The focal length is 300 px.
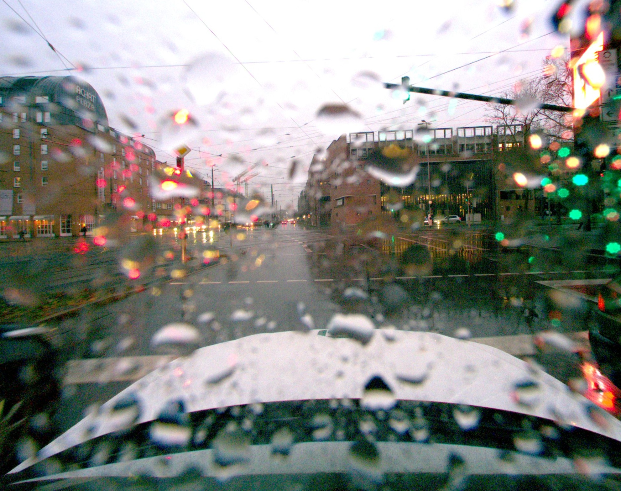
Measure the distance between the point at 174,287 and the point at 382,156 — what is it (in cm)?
6222

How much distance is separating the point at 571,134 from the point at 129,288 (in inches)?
633

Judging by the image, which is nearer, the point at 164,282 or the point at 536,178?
the point at 164,282

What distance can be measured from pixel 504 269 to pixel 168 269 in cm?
1037

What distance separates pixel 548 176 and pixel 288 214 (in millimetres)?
48358

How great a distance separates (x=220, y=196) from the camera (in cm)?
1094

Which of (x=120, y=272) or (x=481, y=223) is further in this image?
(x=481, y=223)

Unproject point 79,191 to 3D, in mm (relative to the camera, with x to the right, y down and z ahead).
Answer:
(-40547, -9714, 57038)

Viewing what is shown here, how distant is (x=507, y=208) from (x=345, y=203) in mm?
34167

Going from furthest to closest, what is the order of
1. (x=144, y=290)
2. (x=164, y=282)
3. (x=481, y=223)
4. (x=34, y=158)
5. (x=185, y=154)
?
(x=34, y=158) → (x=481, y=223) → (x=185, y=154) → (x=164, y=282) → (x=144, y=290)

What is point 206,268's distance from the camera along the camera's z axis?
1040cm

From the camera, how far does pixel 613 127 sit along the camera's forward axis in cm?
1016

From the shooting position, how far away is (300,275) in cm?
804

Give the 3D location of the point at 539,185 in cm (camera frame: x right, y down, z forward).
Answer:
(995, -253, 1214)

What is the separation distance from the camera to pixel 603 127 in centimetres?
1025

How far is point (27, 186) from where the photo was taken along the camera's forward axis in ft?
184

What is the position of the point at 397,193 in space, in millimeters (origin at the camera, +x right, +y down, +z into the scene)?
(18522, -10726, 62185)

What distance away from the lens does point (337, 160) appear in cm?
7071

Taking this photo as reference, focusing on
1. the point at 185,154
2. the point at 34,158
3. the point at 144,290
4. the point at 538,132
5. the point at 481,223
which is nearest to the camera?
the point at 144,290

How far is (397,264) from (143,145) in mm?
8906

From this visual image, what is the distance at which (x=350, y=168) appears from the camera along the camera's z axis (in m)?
64.6

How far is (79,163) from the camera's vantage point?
56835 mm

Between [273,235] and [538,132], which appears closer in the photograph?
[538,132]
